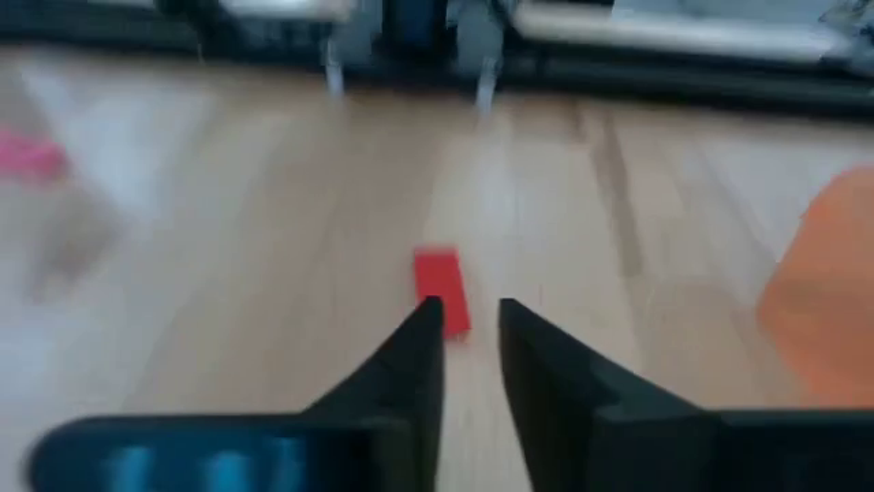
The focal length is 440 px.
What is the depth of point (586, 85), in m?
0.324
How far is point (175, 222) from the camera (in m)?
0.224
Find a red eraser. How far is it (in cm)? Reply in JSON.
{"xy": [434, 264], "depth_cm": 20.3}
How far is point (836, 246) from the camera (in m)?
0.152
